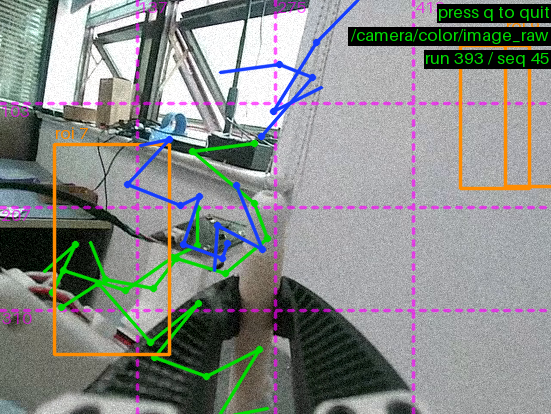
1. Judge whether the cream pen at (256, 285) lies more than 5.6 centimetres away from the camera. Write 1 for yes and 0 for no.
1
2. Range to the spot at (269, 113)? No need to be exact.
Its depth is about 93 centimetres.
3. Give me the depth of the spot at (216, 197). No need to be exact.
Its depth is about 80 centimetres.
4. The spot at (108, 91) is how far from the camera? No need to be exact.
131 centimetres or so.
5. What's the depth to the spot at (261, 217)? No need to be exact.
Roughly 12 centimetres.
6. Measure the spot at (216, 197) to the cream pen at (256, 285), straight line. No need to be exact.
They're about 69 centimetres apart.
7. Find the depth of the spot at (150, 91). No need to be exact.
Around 128 centimetres.
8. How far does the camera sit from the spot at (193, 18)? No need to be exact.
Maybe 116 centimetres.
